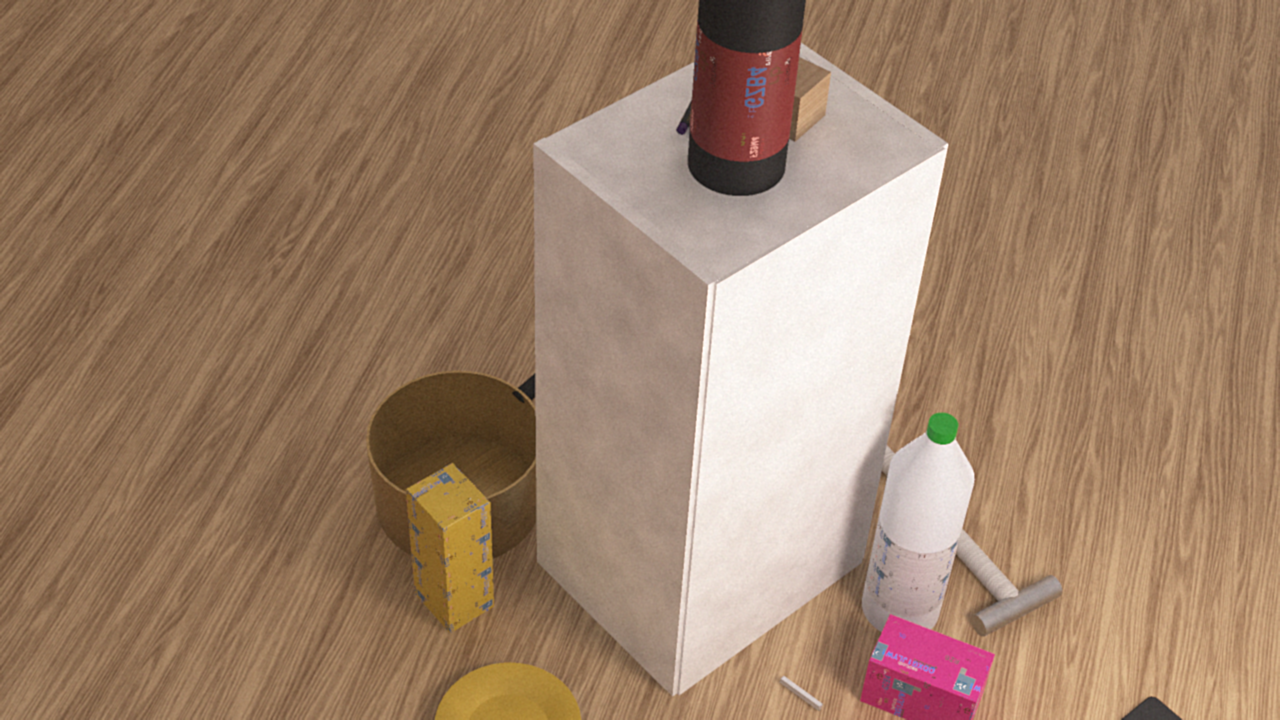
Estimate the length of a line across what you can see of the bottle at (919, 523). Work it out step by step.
Real size ≈ 8.6 cm
Edge pixels: (879, 515), (960, 532)
Apparent size = √((960 - 879)² + (532 - 515)²) = 83 px
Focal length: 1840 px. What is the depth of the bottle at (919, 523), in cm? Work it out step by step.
Distance from the camera = focal length · real size / apparent size = 1840 · 8.6 / 83 = 190.7 cm
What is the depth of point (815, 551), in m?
2.001
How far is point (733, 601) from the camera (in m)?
1.932
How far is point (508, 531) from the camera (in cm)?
207.7
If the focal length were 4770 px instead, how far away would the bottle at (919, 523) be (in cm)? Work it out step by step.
Distance from the camera = focal length · real size / apparent size = 4770 · 8.6 / 83 = 494.2 cm
